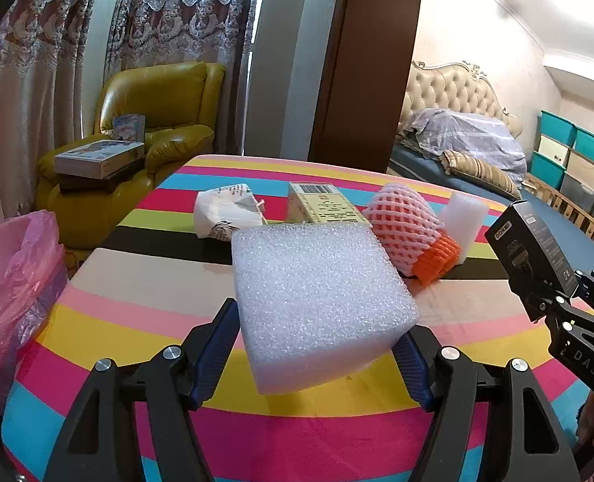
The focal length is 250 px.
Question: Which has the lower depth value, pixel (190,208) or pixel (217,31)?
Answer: pixel (190,208)

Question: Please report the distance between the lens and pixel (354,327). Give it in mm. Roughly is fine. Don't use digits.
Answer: seventy-nine millimetres

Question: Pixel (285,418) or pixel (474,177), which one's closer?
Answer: pixel (285,418)

